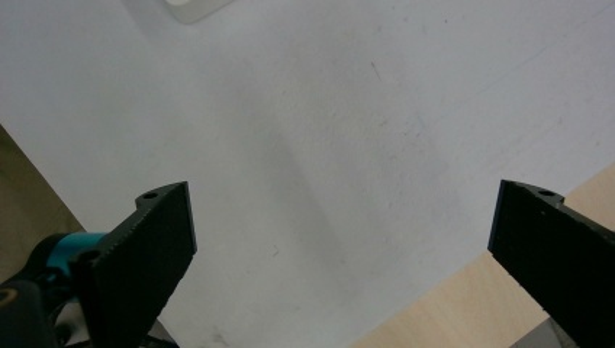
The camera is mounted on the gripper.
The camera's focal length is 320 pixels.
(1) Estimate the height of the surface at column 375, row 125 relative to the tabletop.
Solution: Approximately 0.0 inches
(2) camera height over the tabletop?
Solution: Approximately 9.2 inches
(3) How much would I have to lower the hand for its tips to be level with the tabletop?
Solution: Approximately 4.9 inches
